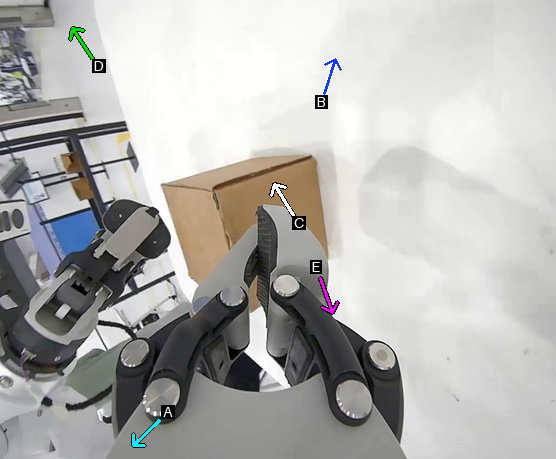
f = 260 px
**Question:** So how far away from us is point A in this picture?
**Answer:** Approx. 5.1 cm

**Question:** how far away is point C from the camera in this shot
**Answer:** Approx. 16.4 cm

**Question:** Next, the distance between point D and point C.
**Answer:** Approx. 403.9 cm

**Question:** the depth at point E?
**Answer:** Approx. 23.3 cm

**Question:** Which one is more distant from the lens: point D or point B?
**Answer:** Point D

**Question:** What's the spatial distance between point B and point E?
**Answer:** Approx. 19.2 cm

